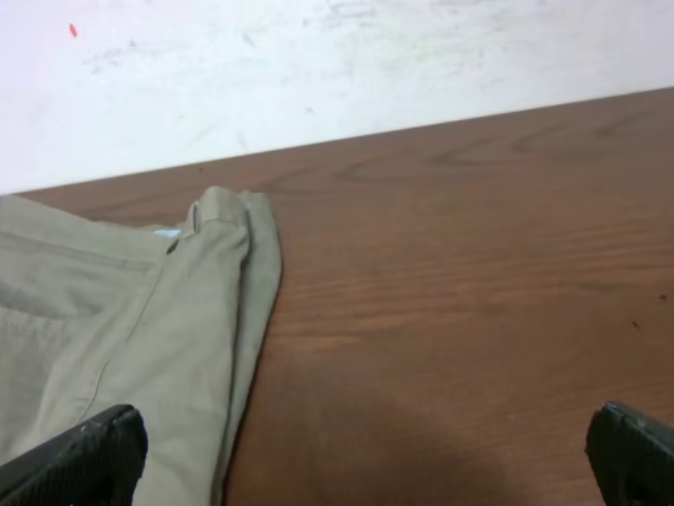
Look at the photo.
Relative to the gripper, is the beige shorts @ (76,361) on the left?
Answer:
yes
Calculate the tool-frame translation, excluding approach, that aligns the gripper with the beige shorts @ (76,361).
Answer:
left by 17.7 cm, down by 10.6 cm
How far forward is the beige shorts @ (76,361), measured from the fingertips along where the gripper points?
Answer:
about 15.5 cm
